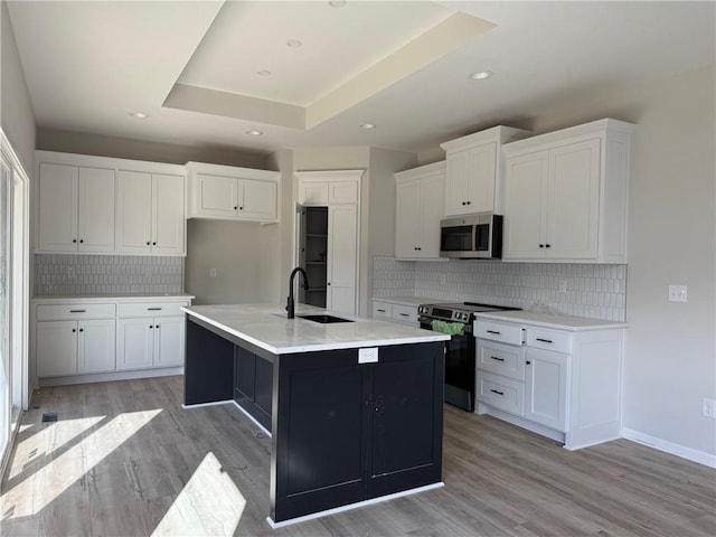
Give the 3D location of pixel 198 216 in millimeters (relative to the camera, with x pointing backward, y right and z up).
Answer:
(-5684, -1774, 579)

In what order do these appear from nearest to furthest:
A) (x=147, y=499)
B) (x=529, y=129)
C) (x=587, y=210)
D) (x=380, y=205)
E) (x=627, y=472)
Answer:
(x=147, y=499), (x=627, y=472), (x=587, y=210), (x=529, y=129), (x=380, y=205)

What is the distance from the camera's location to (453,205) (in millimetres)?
4957

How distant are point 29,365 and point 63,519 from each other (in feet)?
9.21

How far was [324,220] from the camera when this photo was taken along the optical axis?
6.12m

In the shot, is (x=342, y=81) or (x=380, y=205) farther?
(x=380, y=205)

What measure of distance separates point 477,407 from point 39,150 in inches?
192

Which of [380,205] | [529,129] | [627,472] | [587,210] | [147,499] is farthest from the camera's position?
[380,205]

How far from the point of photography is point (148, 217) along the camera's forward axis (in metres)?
5.54

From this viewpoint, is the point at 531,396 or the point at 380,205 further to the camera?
the point at 380,205

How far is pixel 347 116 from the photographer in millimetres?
4707

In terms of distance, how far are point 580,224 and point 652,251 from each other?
53cm

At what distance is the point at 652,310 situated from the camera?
3.69 m

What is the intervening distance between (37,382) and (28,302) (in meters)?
1.13

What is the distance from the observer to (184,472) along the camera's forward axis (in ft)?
10.1

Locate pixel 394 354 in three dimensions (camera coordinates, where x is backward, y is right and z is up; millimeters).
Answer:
(-2789, 198, -467)

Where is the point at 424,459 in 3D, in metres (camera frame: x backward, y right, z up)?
(-2.91, 0.38, -1.09)

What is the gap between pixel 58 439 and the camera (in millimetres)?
3576

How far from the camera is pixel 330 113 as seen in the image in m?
4.73

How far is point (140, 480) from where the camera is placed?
2.94 meters

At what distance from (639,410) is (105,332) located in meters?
4.82

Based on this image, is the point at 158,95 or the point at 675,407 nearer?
the point at 675,407

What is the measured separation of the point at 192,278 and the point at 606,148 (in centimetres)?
463
